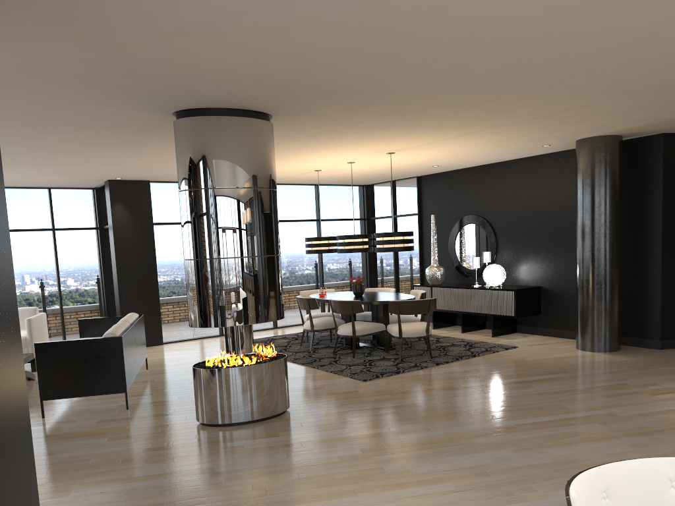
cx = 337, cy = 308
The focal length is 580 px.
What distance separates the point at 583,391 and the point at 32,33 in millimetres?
5351

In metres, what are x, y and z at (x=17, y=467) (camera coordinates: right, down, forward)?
(-1.32, 0.66, 2.41)

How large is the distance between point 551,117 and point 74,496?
547cm

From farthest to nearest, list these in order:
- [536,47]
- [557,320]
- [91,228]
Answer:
1. [91,228]
2. [557,320]
3. [536,47]

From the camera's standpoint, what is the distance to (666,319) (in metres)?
7.51

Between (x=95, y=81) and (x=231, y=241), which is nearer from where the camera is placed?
(x=95, y=81)

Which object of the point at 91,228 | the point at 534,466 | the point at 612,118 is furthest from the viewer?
the point at 91,228

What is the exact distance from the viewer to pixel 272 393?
5290mm

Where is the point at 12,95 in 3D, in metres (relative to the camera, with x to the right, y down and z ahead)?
(-2.33, -1.53, 4.18)

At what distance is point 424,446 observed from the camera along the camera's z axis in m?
4.43

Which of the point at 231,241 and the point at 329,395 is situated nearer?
the point at 231,241

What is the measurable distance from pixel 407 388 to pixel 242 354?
6.25 ft

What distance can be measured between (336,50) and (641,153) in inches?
218

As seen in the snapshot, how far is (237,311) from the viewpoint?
5.05 meters

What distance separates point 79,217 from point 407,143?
6175 mm

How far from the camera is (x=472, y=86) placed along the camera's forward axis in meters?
4.56

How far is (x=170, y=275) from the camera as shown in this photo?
9941 millimetres

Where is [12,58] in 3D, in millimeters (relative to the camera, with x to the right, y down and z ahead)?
(-1904, -1470, 3414)

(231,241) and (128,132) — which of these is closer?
(231,241)

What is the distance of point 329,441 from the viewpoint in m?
4.65

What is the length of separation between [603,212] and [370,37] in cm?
508

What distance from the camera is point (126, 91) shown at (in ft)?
13.9

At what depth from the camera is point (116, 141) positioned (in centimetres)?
608
